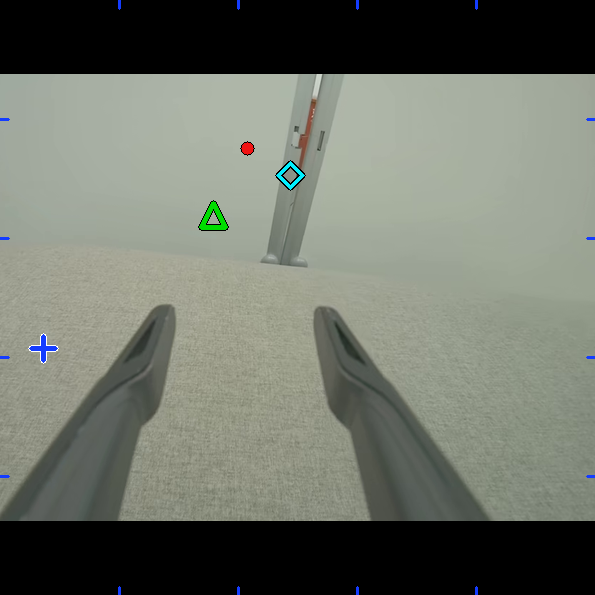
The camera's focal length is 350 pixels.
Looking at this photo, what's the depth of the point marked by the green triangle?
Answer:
70.7 centimeters
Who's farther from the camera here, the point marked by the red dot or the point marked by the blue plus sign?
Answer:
the point marked by the red dot
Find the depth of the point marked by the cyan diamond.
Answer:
69.9 centimeters
